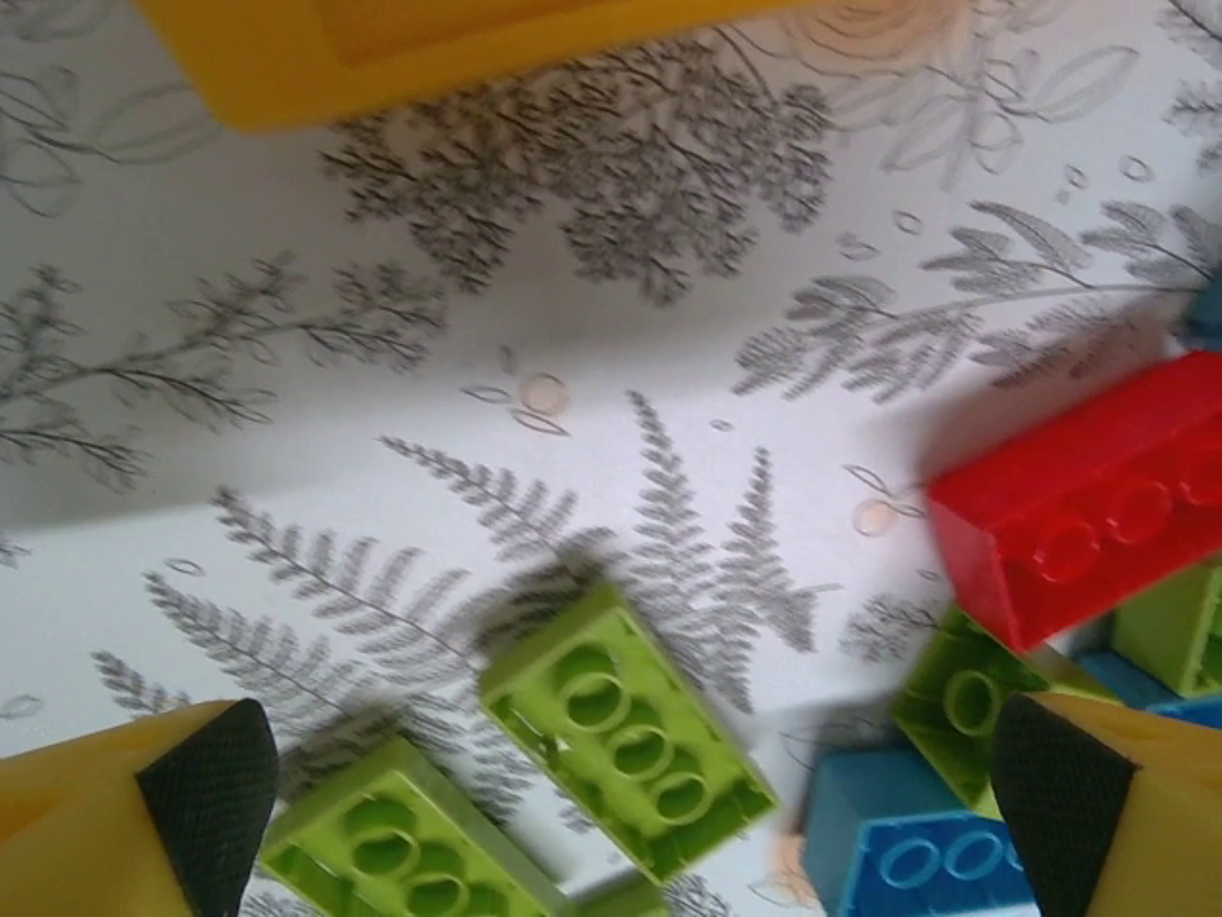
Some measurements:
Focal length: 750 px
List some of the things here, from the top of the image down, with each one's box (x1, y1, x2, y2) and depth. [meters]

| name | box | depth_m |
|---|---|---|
| yellow plastic container | [137, 0, 785, 130] | 0.075 |
| red toy brick | [930, 352, 1222, 651] | 0.138 |
| green toy brick | [1111, 558, 1222, 697] | 0.157 |
| green toy brick | [481, 585, 777, 885] | 0.142 |
| green toy brick | [892, 606, 1115, 820] | 0.160 |
| blue toy brick | [1077, 650, 1222, 730] | 0.164 |
| green toy brick | [262, 739, 573, 917] | 0.143 |
| blue toy brick | [804, 747, 1033, 917] | 0.157 |

